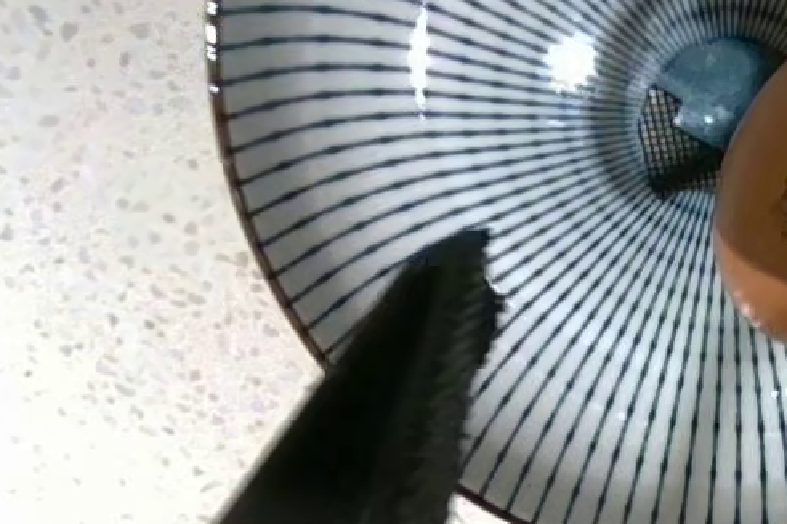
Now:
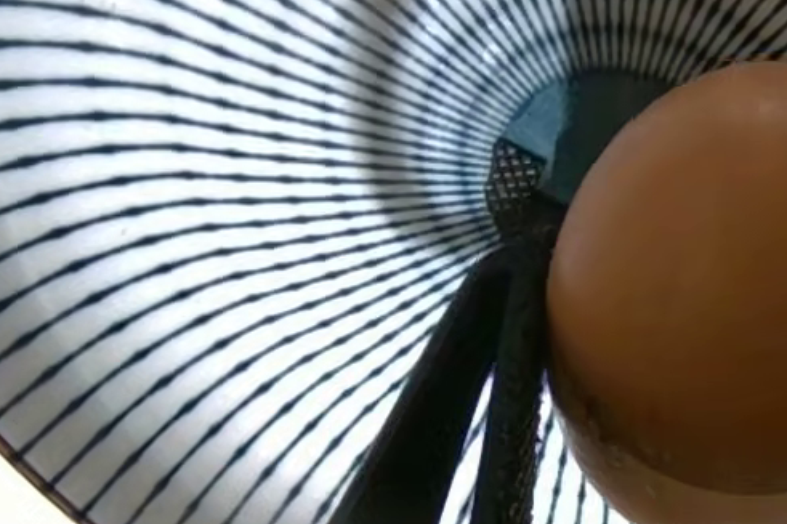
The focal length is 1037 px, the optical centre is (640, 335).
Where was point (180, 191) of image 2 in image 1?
[423, 124]
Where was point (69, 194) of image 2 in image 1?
[351, 119]
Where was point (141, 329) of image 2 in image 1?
[381, 225]
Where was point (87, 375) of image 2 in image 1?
[339, 256]
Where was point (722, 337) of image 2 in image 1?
out of view
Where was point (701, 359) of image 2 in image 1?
out of view
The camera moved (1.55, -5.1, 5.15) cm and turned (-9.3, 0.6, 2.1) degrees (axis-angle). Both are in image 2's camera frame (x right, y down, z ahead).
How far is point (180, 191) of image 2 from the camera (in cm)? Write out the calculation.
Same point in image 1: (423, 124)
Lens distortion: small
Corrected for the turn = (423, 124) rotated by (9.3, -0.6, -2.1) degrees = (390, -51)
Disparity in y = -51 - 191 = -242 px
Pixels from centre = -51 - 335 = -386 px
Depth = (focal length × move down - pixels from centre × move ahead) / disparity = (1037 × (-5.1) - (-386) × 5.15) / (-242) = (-5288.7 - (-1987.9)) / (-242) = -3300.8 / (-242) = 13.6 cm
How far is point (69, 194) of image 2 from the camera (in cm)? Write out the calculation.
Same point in image 1: (351, 119)
Lens distortion: small
Corrected for the turn = (351, 119) rotated by (9.3, -0.6, -2.1) degrees = (314, -54)
Disparity in y = -54 - 194 = -248 px
Pixels from centre = -54 - 335 = -389 px
Depth = (focal length × move down - pixels from centre × move ahead) / disparity = (1037 × (-5.1) - (-389) × 5.15) / (-248) = (-5288.7 - (-2003.35)) / (-248) = -3285.35 / (-248) = 13.2 cm
